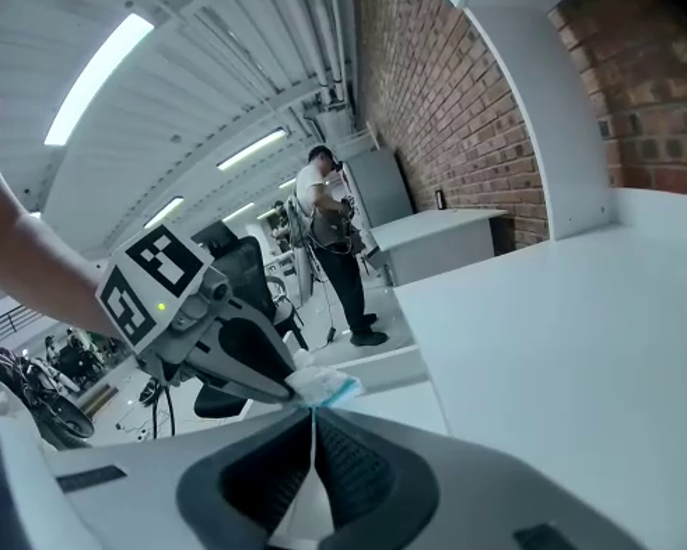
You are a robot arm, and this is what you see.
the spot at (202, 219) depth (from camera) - 3817 mm
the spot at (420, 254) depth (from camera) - 947 mm
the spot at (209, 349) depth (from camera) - 152 mm
